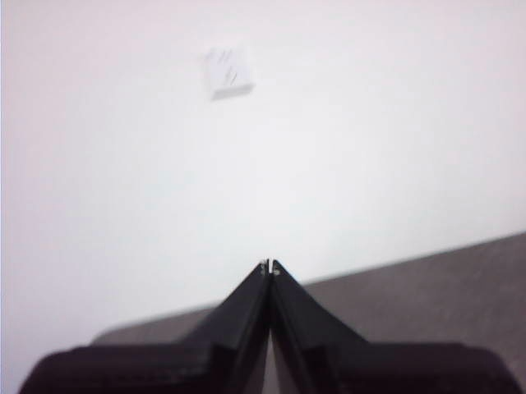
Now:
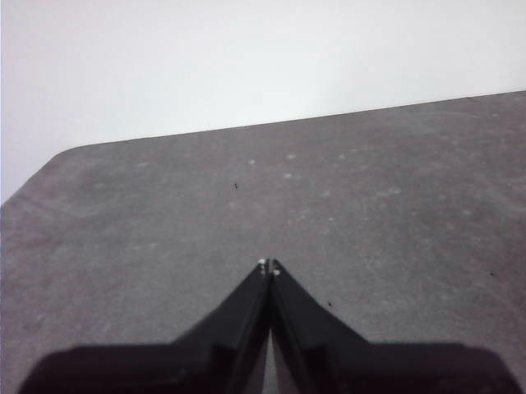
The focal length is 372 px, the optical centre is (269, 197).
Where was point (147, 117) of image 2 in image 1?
[164, 303]
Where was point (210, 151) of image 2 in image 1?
hidden
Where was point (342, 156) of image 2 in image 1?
hidden
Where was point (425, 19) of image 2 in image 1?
[393, 198]
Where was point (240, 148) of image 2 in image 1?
hidden
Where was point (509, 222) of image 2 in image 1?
out of view
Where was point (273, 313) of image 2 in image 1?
on the gripper
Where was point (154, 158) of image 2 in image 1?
hidden
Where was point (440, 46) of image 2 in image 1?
[410, 216]
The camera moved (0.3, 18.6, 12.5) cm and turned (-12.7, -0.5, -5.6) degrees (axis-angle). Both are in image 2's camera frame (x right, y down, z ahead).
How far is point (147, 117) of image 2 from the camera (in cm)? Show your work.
Match in image 1: (164, 303)
Lens distortion: small
With the camera's turn undone = (164, 303) rotated by (12.7, 0.5, 5.6) degrees = (165, 208)
Parallax in y = 208 − 117 = 91 px
Pixels from centre = 208 − 197 = 11 px
Depth = (focal length × move down − pixels from centre × move ahead) / parallax = (372 × 18.6 − 11 × 12.5) / 91 = (6919.2 − 137.5) / 91 = 6781.7 / 91 = 74.5 cm
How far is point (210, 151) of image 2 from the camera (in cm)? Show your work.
Match in image 1: hidden, so can't triangulate
Depth ≈ 67.3 cm
